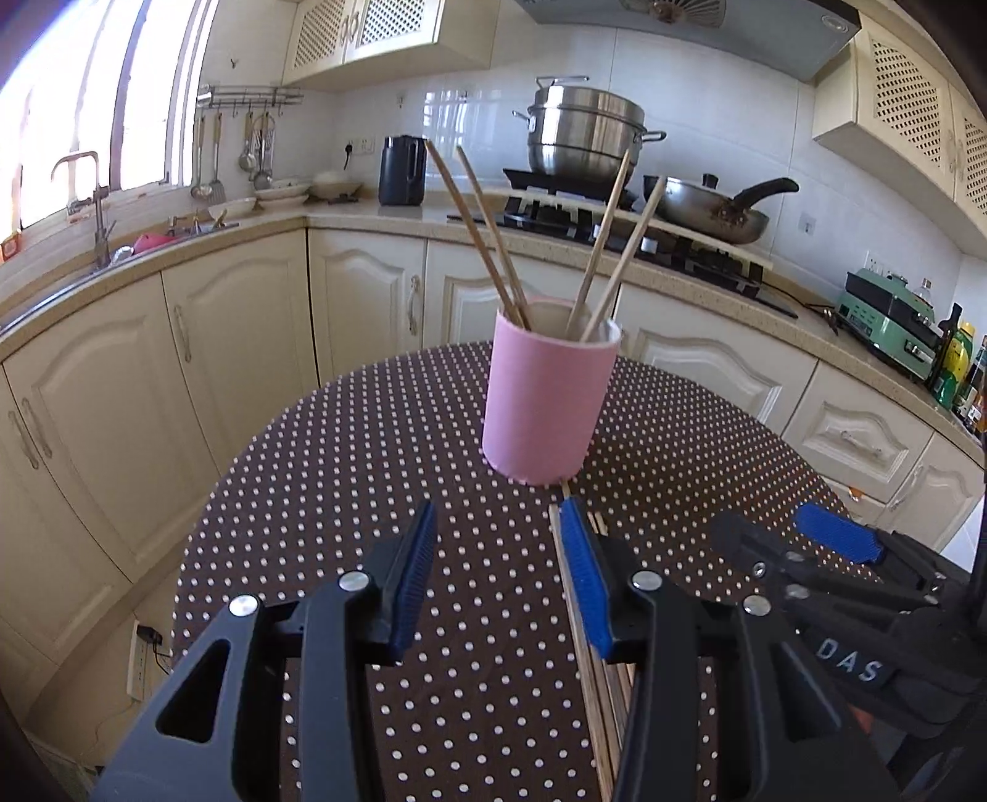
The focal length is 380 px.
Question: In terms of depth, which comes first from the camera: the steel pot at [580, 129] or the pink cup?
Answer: The pink cup.

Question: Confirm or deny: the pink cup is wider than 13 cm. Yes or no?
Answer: No.

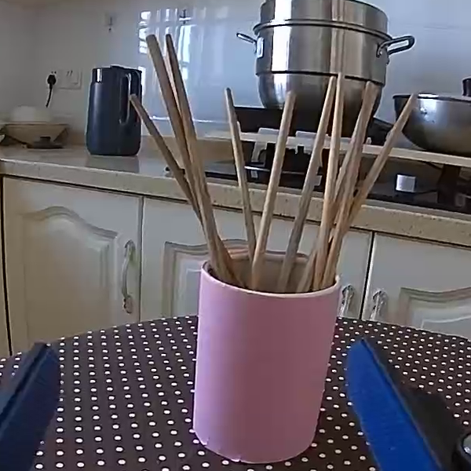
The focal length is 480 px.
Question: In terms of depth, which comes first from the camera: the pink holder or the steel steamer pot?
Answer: The pink holder.

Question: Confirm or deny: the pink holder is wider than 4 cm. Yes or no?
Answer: Yes.

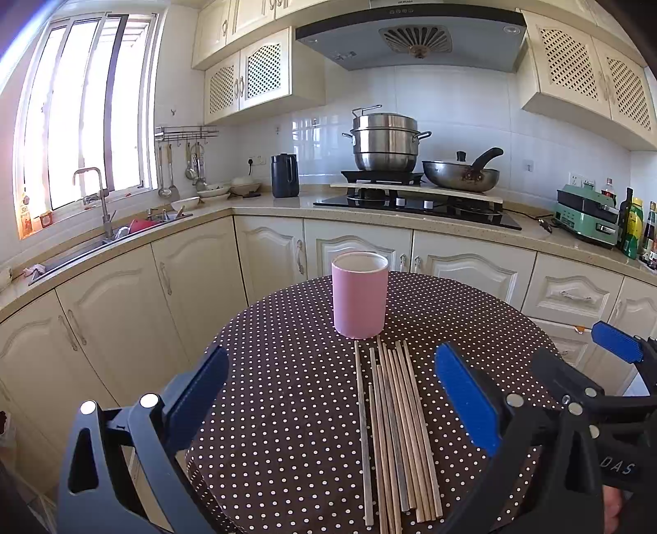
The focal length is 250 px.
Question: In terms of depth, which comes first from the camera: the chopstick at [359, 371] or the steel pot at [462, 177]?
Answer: The chopstick.

